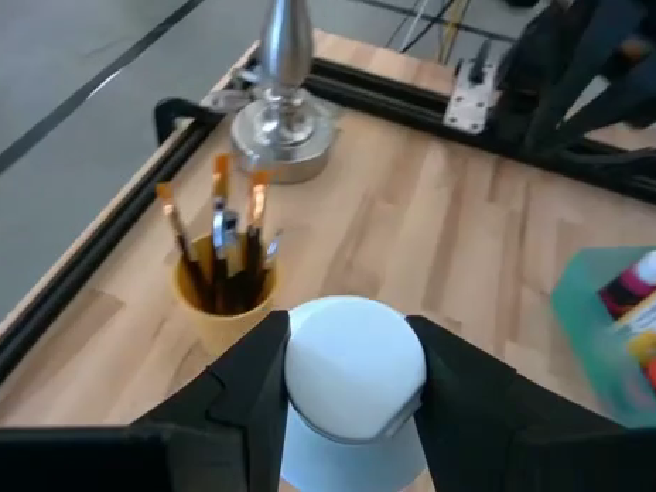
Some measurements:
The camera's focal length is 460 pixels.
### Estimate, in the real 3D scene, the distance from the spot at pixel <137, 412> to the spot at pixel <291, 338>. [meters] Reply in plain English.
Approximately 0.343m.

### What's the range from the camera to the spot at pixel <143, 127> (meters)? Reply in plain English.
Roughly 1.834m.

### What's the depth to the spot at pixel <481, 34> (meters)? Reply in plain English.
2.643m or so.

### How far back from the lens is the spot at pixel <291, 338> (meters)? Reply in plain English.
0.090m, roughly.

